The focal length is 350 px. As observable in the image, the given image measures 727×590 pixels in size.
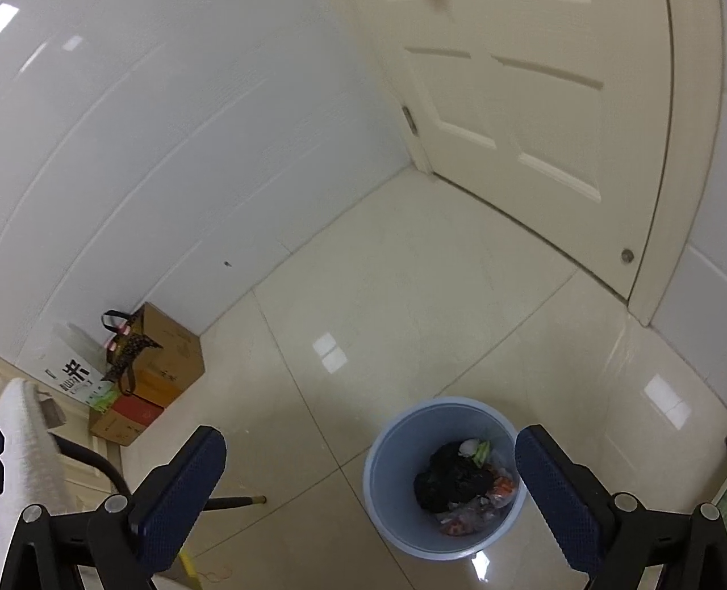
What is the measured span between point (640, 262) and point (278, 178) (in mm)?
1055

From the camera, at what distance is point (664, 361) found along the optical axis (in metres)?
0.577

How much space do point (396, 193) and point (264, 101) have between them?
1.875 ft

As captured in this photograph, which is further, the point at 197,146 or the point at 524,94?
the point at 197,146

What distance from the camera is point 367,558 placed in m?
0.605

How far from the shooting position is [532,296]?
0.820 m

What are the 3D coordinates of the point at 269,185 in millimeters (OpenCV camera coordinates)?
(-308, -365, 1087)

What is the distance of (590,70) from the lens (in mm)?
383

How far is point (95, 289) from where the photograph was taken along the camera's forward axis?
3.049 feet

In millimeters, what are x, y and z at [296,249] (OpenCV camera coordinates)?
(-246, -171, 1271)

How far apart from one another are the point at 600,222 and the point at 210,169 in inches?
41.73

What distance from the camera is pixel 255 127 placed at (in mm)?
945

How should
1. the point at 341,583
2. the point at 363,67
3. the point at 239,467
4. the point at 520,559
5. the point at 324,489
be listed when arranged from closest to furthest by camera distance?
the point at 520,559 < the point at 341,583 < the point at 324,489 < the point at 239,467 < the point at 363,67

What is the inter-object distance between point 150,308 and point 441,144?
1129 mm

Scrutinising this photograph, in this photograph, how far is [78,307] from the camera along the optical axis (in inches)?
36.25

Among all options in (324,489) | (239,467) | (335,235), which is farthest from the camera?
(335,235)

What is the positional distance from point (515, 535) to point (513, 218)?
0.856m

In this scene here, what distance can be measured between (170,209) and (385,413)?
0.879 m

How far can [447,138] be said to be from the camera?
0.969m

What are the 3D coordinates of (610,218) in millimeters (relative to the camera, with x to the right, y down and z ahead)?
(515, -174, 585)

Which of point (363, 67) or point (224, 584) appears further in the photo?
point (363, 67)

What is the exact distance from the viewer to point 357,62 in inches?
37.78

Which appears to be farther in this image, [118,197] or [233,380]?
[233,380]
